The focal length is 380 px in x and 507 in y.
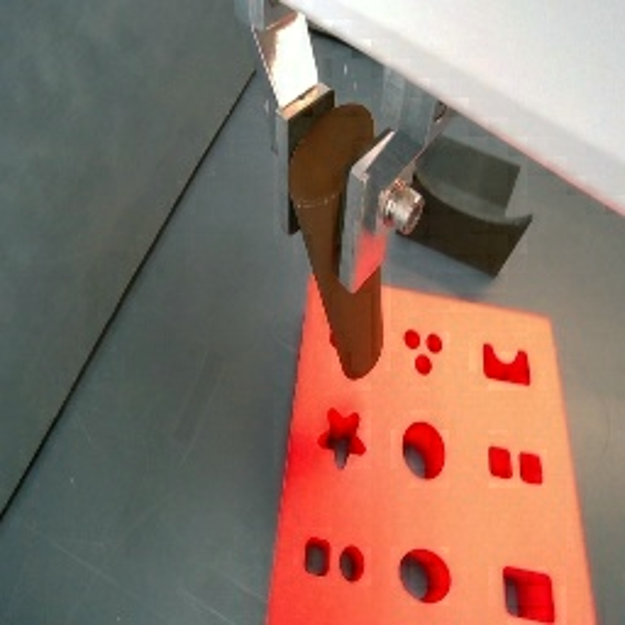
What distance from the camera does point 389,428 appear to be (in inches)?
12.26

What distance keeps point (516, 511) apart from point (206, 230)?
365 mm

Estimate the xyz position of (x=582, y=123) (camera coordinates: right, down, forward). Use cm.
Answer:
(4.5, -2.3, 6.1)

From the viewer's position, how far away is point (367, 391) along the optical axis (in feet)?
1.057

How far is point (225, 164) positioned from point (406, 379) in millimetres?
301

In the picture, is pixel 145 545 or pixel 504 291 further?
pixel 504 291

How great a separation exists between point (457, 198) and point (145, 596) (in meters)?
0.450

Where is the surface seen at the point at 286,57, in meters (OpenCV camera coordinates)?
(-0.006, -0.061, 0.120)

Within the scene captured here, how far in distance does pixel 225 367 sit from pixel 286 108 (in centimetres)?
27.9

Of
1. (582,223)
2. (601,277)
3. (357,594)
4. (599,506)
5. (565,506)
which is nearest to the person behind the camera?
(357,594)

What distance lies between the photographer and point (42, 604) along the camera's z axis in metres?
0.299

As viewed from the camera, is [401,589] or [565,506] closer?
[401,589]

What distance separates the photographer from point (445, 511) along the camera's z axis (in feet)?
0.950

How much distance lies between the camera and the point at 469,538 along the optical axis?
28.3 cm

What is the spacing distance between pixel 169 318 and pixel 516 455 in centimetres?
33.4

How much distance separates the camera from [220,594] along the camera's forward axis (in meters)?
0.307

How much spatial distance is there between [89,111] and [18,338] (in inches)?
6.97

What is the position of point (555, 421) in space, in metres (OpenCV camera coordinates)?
(0.211, 0.067, 0.320)

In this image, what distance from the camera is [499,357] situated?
1.115ft

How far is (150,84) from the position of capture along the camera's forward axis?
42.2cm

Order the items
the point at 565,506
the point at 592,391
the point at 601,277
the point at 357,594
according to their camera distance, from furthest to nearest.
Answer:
the point at 601,277 → the point at 592,391 → the point at 565,506 → the point at 357,594

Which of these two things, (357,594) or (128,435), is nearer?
(357,594)

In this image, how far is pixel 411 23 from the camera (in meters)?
0.074
